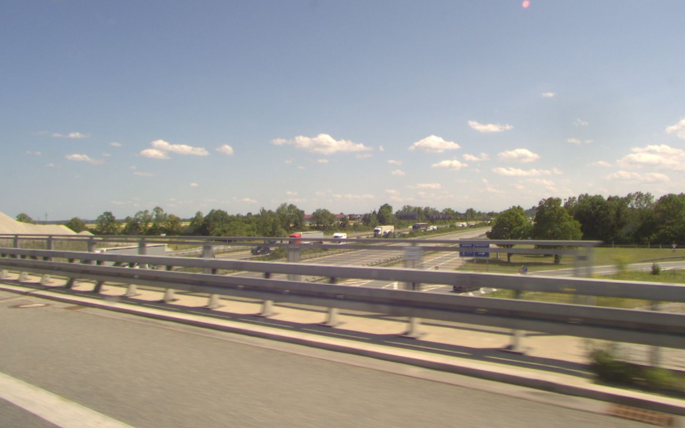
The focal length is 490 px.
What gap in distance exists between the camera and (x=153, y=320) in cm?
819

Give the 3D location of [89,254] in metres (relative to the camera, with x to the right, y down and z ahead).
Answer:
(-5.68, 0.87, 11.23)

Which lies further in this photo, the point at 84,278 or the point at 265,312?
the point at 84,278

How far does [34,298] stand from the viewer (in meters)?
10.8

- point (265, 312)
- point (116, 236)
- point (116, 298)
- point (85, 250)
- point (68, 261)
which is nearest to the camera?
point (265, 312)

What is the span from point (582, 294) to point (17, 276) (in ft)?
48.8

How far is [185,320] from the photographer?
7791 mm

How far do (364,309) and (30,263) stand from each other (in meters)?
10.3

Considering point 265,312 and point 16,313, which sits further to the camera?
point 16,313

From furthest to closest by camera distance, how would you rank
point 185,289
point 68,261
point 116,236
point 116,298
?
point 116,236, point 68,261, point 116,298, point 185,289

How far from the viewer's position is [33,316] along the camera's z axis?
28.0ft

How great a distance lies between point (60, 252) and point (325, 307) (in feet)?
28.0

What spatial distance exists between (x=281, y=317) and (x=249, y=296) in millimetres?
583

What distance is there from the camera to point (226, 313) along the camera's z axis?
8037 mm

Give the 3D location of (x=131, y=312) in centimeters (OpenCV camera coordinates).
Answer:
(-371, 167, 874)

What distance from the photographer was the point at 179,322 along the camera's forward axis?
7.84 meters

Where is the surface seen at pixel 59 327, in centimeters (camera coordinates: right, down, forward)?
(-431, 167, 760)

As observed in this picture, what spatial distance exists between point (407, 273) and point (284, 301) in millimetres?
1995

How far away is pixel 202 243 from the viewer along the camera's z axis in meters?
10.4

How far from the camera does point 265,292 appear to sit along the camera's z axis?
24.3ft

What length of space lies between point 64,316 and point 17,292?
417 centimetres

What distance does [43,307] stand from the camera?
31.1ft

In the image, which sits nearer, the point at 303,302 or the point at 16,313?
the point at 303,302
